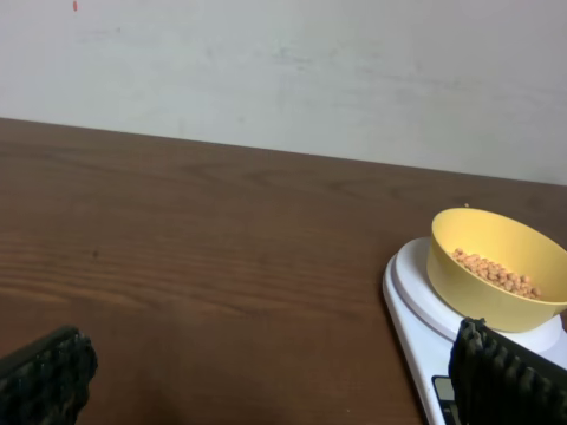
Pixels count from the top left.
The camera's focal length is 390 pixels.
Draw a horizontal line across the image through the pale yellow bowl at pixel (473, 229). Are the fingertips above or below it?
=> below
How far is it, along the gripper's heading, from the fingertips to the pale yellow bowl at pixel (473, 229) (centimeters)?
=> 24.8 centimeters
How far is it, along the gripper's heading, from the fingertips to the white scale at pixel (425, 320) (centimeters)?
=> 16.5 centimeters
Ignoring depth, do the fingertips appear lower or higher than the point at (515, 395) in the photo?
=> higher
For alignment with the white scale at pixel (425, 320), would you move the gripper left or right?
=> right
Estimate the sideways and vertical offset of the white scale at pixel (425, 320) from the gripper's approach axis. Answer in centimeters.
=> right: 12.0 centimeters / down: 13.8 centimeters
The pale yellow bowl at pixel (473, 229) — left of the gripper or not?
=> nope
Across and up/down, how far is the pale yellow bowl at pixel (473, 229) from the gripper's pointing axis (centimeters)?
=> right: 18.7 centimeters / down: 10.1 centimeters
